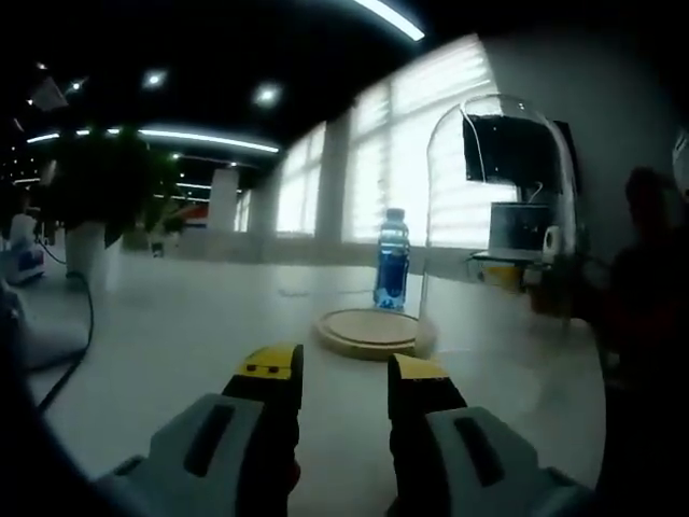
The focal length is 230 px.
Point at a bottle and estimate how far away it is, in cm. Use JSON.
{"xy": [393, 241], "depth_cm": 46.7}
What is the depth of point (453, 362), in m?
0.22
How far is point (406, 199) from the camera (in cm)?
192.5
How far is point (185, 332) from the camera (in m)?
0.22
